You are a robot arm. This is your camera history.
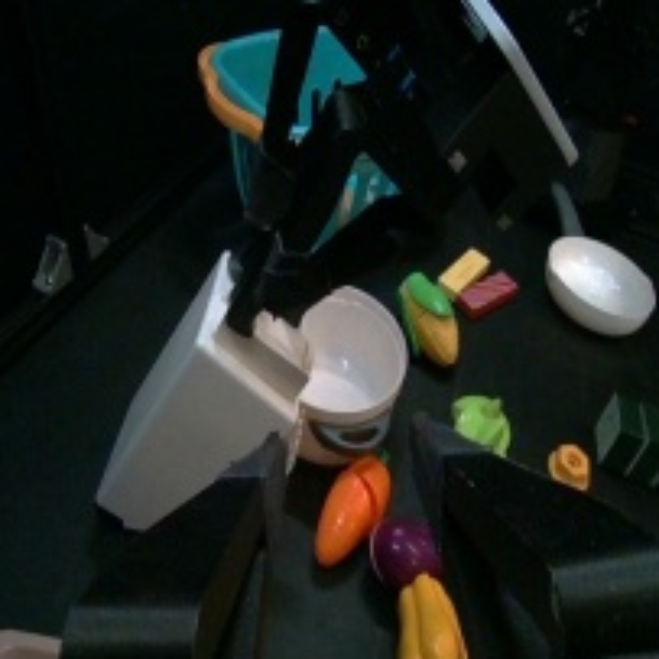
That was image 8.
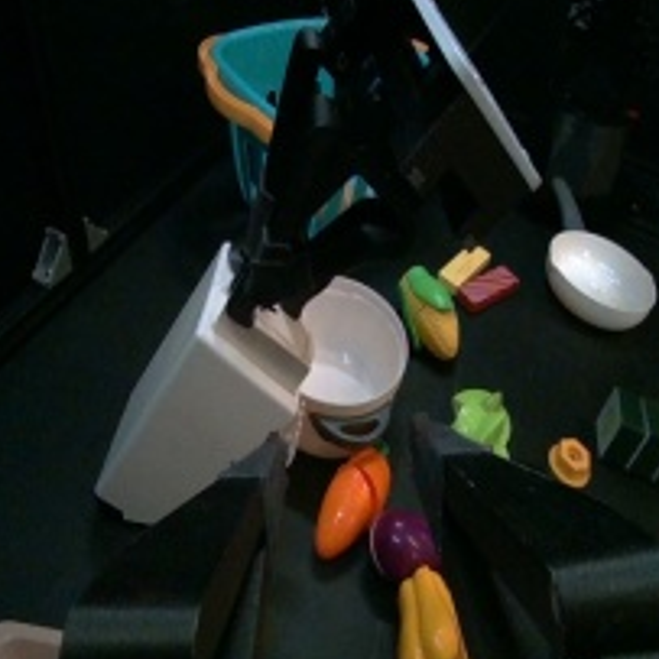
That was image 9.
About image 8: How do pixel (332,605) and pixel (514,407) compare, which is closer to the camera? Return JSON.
{"answer": "pixel (332,605)"}
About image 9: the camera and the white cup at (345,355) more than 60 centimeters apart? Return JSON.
{"answer": false}
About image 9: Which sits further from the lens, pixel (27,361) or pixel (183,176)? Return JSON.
{"answer": "pixel (183,176)"}
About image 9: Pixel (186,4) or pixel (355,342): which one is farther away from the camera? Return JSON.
{"answer": "pixel (186,4)"}
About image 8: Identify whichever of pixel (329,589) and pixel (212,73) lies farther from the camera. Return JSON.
{"answer": "pixel (212,73)"}
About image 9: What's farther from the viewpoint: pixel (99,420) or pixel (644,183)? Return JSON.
{"answer": "pixel (644,183)"}
